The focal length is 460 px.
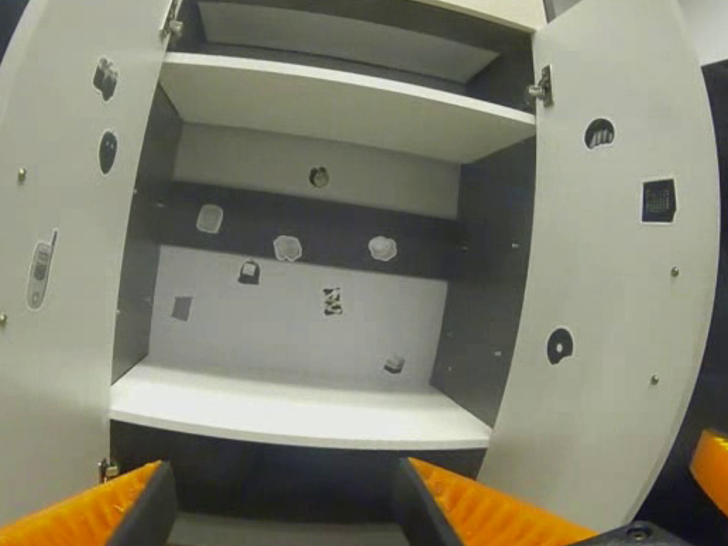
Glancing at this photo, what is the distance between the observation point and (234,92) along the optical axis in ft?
1.732

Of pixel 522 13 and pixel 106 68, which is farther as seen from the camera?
pixel 522 13

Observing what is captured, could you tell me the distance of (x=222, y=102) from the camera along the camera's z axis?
22.23 inches

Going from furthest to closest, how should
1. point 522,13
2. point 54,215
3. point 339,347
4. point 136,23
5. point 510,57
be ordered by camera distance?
point 339,347, point 510,57, point 522,13, point 136,23, point 54,215

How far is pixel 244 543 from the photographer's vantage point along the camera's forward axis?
446mm

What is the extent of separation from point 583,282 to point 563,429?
16.6 centimetres

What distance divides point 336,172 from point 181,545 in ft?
2.193

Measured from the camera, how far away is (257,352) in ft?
2.357

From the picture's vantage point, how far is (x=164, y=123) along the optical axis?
1.803 feet

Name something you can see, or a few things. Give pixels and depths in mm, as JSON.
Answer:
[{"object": "white cabinet", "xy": [301, 409], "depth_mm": 547}]

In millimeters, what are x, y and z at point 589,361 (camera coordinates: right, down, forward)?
(218, 97, 389)

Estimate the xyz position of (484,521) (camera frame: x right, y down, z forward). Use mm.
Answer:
(36, 76, 103)

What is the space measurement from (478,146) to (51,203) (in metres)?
0.590

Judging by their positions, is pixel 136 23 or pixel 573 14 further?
pixel 573 14

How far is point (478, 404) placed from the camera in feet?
1.973

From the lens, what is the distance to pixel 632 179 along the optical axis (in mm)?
364

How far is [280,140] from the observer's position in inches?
28.08

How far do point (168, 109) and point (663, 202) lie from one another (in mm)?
619
